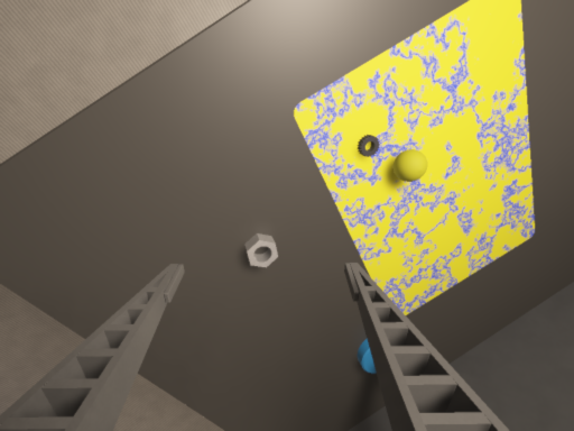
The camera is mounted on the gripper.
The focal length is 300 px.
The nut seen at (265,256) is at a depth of 16.3 in.
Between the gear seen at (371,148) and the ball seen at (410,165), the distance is 2.1 in.
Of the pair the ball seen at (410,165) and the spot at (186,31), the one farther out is the spot at (186,31).
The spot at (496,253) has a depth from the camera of 21.9 in.
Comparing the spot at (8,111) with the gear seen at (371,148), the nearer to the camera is the gear seen at (371,148).
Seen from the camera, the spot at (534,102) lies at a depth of 17.4 in.
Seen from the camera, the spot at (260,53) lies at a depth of 12.5 in.
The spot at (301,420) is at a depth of 23.9 in.
